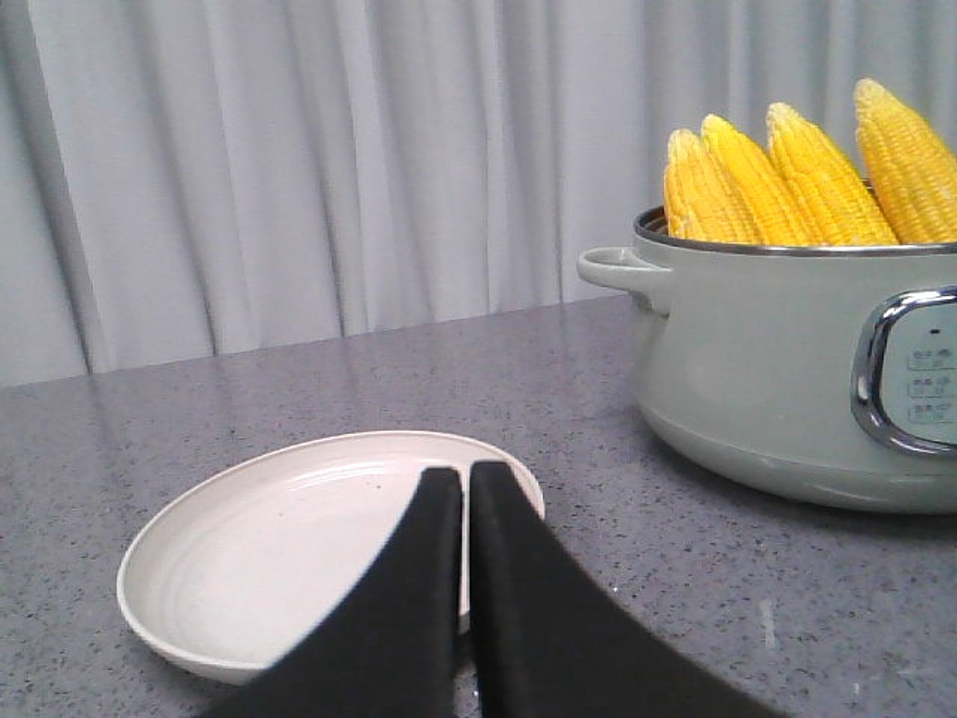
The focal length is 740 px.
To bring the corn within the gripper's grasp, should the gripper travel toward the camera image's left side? no
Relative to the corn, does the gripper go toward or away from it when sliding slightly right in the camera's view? toward
